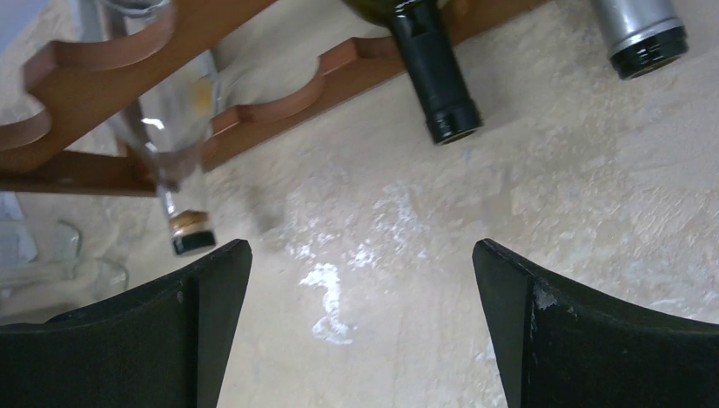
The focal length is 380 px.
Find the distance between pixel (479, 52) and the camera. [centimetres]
Around 23.3 cm.

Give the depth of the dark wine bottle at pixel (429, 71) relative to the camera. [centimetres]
I'd estimate 20.2 cm.

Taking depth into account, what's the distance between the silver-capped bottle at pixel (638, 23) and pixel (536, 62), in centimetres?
That's roughly 5.9 cm.

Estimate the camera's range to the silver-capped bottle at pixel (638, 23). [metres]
Roughly 0.164 m from the viewpoint.

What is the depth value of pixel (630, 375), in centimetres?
Estimated at 6.2 cm.

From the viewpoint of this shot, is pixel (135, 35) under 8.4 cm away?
no

